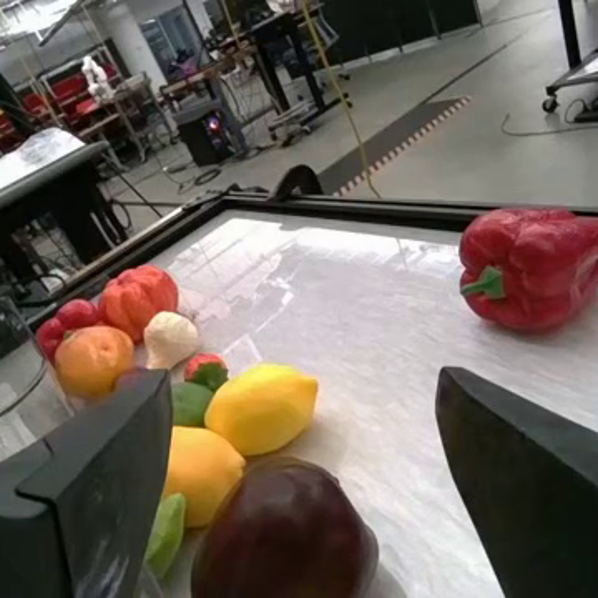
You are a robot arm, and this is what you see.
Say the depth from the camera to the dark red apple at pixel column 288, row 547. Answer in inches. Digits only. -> 7.7
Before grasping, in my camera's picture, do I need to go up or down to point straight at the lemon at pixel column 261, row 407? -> down
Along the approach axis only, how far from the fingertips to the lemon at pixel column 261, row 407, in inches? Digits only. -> 6.9
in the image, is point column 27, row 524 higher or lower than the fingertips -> lower
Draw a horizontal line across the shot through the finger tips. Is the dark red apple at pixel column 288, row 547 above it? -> no
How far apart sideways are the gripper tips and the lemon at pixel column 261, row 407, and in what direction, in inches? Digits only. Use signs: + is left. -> +0.3
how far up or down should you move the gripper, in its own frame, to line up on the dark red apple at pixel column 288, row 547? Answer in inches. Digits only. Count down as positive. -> +3.8
